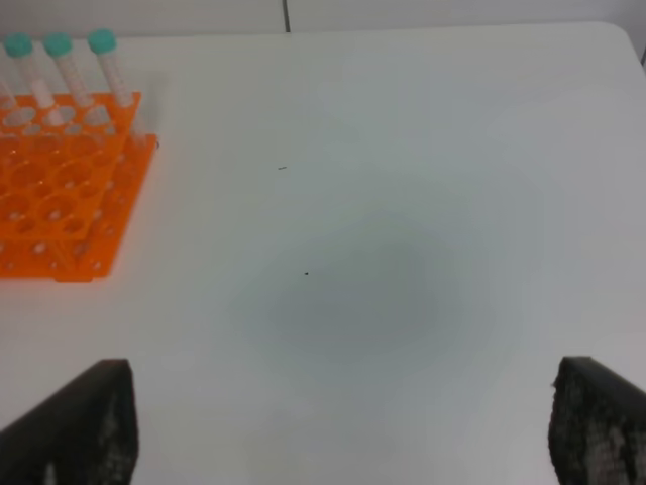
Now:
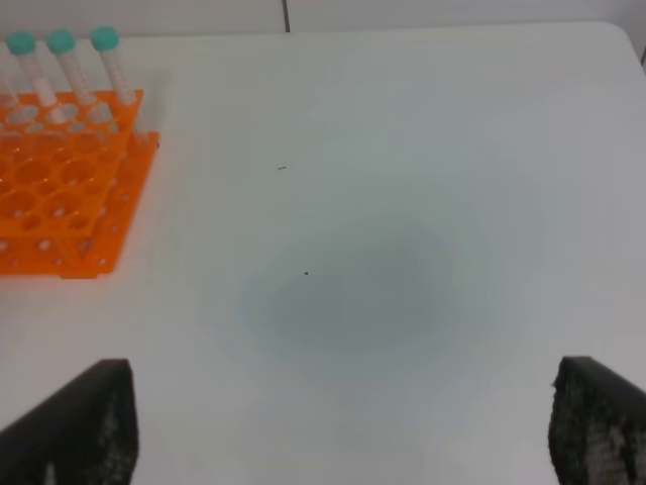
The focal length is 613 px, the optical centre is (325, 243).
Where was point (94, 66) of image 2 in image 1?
[92, 68]
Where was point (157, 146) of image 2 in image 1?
[156, 147]
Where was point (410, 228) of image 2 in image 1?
[408, 230]
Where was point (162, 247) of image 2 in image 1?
[158, 249]
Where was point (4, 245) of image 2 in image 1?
[1, 247]
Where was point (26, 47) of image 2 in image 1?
[23, 50]
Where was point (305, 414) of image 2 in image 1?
[301, 418]
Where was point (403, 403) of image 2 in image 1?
[400, 407]
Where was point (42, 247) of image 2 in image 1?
[37, 249]
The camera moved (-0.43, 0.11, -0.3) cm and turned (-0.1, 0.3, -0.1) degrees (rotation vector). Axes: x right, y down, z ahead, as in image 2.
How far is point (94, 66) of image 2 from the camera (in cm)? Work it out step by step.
In image 1: (92, 68)
Lens distortion: small
With the camera's turn undone = (92, 68) rotated by (0.1, -0.3, 0.1) degrees = (89, 66)
Disparity in x = 89 − 94 = -5 px, too small to triangulate
Estimated depth ≈ 66.2 cm
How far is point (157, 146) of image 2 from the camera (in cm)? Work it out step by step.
In image 1: (156, 147)
Lens distortion: small
With the camera's turn undone = (156, 147) rotated by (0.1, -0.3, 0.1) degrees = (153, 145)
Disparity in x = 153 − 157 = -4 px, too small to triangulate
Estimated depth ≈ 57.3 cm
